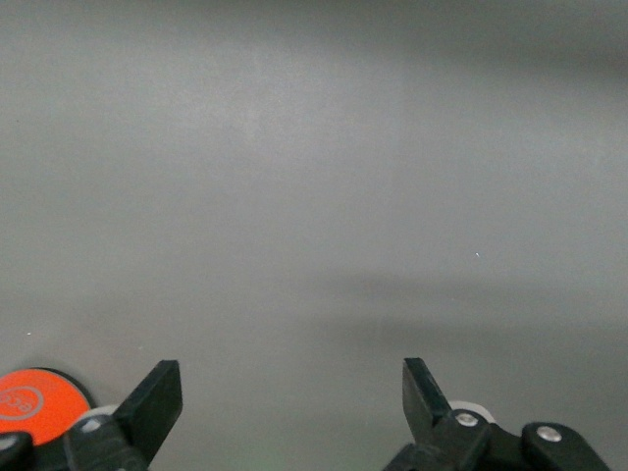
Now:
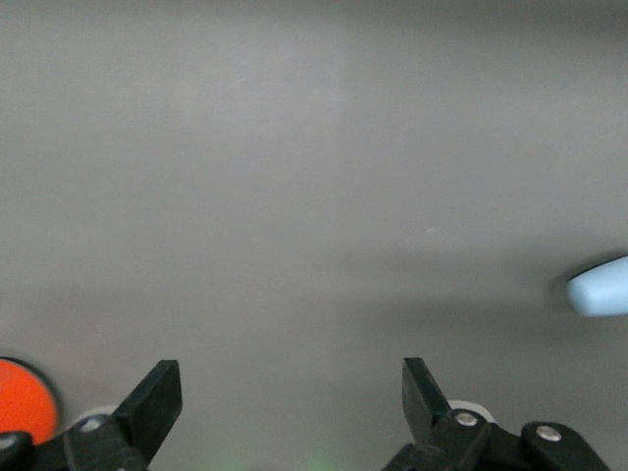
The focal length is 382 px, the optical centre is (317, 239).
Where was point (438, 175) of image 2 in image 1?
[487, 202]
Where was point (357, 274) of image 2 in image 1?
[406, 295]
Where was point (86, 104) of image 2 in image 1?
[152, 123]
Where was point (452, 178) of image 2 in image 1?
[501, 205]
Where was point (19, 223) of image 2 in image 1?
[74, 235]
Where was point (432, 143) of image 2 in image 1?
[483, 172]
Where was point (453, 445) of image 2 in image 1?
on the gripper
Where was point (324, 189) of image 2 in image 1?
[378, 213]
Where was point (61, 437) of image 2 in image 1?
on the gripper
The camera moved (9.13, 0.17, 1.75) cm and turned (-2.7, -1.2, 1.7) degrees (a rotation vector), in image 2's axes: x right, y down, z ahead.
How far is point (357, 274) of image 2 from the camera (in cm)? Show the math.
In image 1: (406, 295)
Lens distortion: small
With the camera's turn undone = (406, 295) rotated by (2.7, 1.2, -1.7) degrees = (415, 274)
Disparity in x = 415 - 357 = 58 px
Pixels from centre = 415 - 317 = 98 px
Depth = (focal length × move right - pixels from centre × move ahead) / disparity = (382 × 9.13 - 98 × 1.75) / 58 = (3487.66 - 171.5) / 58 = 3316.16 / 58 = 57.2 cm
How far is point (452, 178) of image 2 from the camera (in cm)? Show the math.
In image 1: (501, 205)
Lens distortion: small
With the camera's turn undone = (501, 205) rotated by (2.7, 1.2, -1.7) degrees = (511, 181)
Disparity in x = 511 - 452 = 59 px
Pixels from centre = 511 - 317 = 194 px
Depth = (focal length × move right - pixels from centre × move ahead) / disparity = (382 × 9.13 - 194 × 1.75) / 59 = (3487.66 - 339.5) / 59 = 3148.16 / 59 = 53.4 cm
